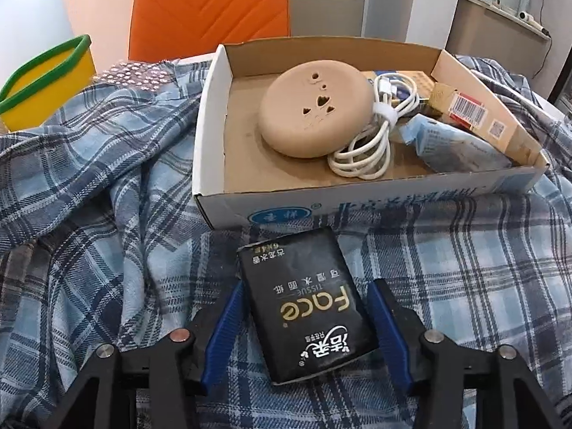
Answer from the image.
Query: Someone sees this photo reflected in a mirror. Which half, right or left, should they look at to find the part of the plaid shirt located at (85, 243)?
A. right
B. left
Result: A
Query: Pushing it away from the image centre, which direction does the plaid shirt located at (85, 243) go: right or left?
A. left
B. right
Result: A
